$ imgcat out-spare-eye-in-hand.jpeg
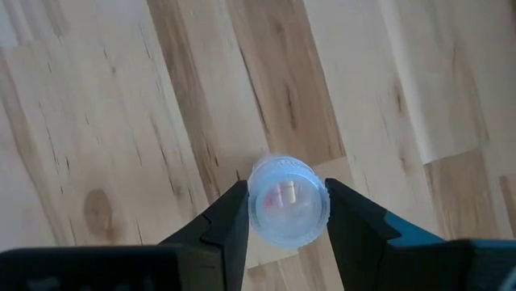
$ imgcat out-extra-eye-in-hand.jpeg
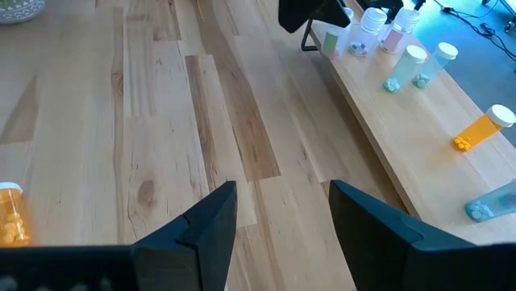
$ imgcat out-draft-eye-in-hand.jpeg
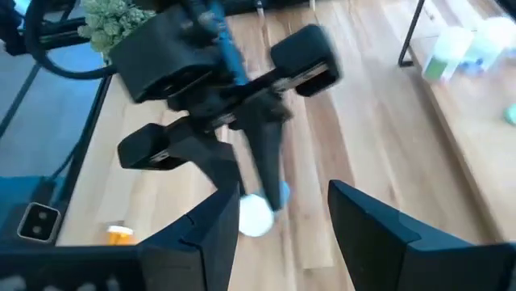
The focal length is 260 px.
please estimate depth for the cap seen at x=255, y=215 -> 18.0cm
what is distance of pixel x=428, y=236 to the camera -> 6.0cm
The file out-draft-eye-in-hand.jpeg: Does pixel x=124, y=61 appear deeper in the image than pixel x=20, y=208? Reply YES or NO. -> NO
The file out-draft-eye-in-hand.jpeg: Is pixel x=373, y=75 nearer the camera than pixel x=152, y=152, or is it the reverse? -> Pixel x=152, y=152
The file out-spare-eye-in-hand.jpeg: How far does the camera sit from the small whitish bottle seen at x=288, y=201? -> 9.4cm
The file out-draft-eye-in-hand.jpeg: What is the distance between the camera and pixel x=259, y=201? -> 18.0cm
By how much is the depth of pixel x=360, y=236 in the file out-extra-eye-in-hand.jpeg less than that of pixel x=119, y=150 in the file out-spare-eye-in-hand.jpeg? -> 7.5cm
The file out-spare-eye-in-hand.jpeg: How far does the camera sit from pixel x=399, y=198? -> 16.1cm
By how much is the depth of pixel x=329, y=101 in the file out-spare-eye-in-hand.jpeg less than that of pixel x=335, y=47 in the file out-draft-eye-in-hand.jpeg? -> 30.7cm
